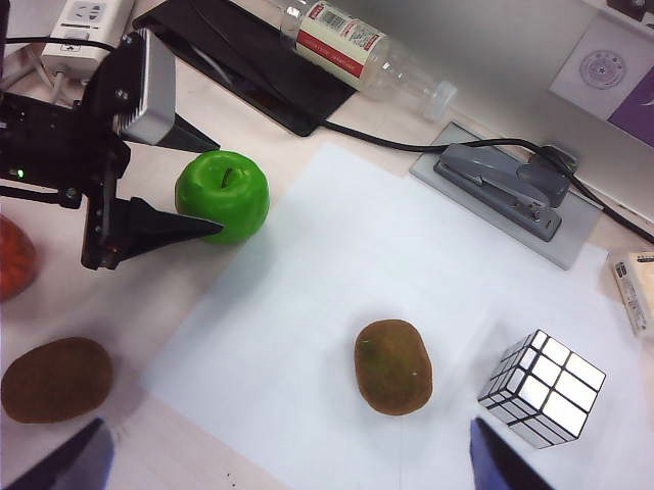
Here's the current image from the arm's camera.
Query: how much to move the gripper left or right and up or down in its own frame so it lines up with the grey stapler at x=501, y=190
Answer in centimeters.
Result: right 17.1 centimeters and down 11.8 centimeters
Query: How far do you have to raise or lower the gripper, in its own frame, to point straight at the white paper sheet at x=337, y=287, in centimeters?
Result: down 17.4 centimeters
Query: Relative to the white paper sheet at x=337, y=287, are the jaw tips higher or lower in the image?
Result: lower
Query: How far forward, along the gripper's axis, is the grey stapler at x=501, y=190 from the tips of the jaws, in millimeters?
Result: 370 millimeters
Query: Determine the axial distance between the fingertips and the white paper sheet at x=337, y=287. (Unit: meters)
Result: 0.278 meters
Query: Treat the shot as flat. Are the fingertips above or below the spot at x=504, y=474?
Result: above
